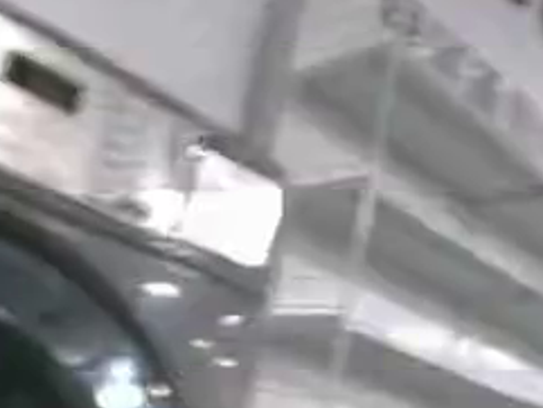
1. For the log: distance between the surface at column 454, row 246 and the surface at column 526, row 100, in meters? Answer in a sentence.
The actual distance between the surface at column 454, row 246 and the surface at column 526, row 100 is close to 1.24 meters.
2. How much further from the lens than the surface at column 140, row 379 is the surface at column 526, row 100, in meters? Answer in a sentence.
Along the optical axis, the surface at column 526, row 100 is offset behind the surface at column 140, row 379 by 2.53 meters.
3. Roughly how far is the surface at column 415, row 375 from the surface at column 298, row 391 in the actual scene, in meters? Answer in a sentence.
The straight-line distance between the surface at column 415, row 375 and the surface at column 298, row 391 is 0.39 meters.
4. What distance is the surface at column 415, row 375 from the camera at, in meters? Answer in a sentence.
Looking through the camera, the surface at column 415, row 375 is about 2.09 meters away.
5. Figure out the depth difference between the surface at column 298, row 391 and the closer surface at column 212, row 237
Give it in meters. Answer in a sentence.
The depth of the surface at column 298, row 391 exceeds that of the surface at column 212, row 237 by 1.19 meters.
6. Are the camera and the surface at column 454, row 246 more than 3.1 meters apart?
No.
